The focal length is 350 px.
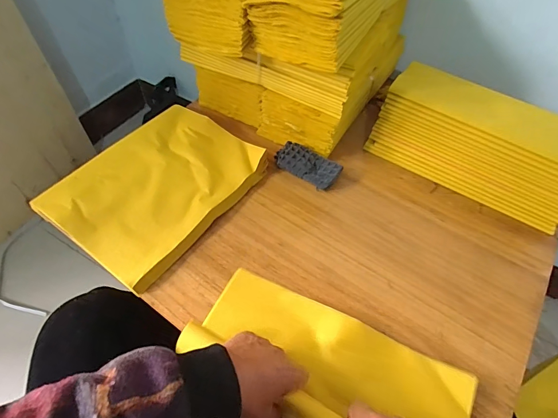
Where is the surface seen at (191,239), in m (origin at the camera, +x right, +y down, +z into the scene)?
(-0.126, 0.043, 0.502)

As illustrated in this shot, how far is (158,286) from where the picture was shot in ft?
1.532

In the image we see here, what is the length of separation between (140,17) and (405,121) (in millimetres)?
1039

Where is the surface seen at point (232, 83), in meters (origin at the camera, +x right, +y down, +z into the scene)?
(-0.081, -0.222, 0.618)

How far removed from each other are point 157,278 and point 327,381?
0.253 meters

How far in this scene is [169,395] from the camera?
26.7 cm

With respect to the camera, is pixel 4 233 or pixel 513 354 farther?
pixel 4 233

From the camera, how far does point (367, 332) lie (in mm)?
429

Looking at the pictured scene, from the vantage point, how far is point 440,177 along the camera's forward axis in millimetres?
589

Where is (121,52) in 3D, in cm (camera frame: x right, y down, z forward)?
(-53.8, -53.4, 119.9)

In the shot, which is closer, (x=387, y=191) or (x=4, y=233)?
(x=387, y=191)

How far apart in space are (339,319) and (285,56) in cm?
36.6

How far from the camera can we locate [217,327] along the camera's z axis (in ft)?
1.414

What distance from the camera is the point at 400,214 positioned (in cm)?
55.2

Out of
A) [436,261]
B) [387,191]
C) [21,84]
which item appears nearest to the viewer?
[436,261]

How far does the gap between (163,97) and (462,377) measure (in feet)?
3.601

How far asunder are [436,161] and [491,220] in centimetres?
12.7

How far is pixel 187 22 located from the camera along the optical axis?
0.537 metres

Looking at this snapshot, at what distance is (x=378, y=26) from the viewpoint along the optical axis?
0.541 m

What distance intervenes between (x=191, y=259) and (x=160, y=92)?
2.720ft

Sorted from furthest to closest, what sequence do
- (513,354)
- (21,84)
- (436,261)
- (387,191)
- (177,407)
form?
(21,84), (387,191), (436,261), (513,354), (177,407)

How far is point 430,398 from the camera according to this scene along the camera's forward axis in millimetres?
382

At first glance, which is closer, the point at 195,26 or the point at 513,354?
the point at 513,354
